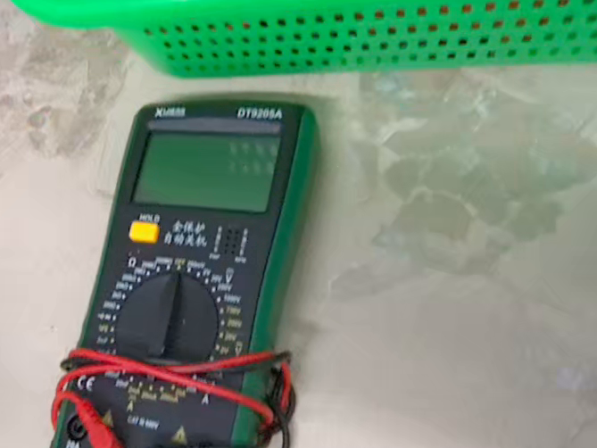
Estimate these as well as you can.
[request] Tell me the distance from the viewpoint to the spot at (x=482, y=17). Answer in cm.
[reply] 24.0 cm
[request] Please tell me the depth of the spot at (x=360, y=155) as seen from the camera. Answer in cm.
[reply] 28.7 cm
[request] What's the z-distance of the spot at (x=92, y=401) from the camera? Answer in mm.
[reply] 228 mm
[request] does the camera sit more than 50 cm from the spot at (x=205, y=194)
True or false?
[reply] false
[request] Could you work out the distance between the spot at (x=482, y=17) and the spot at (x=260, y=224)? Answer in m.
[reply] 0.106 m
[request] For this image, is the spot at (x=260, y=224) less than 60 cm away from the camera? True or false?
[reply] true
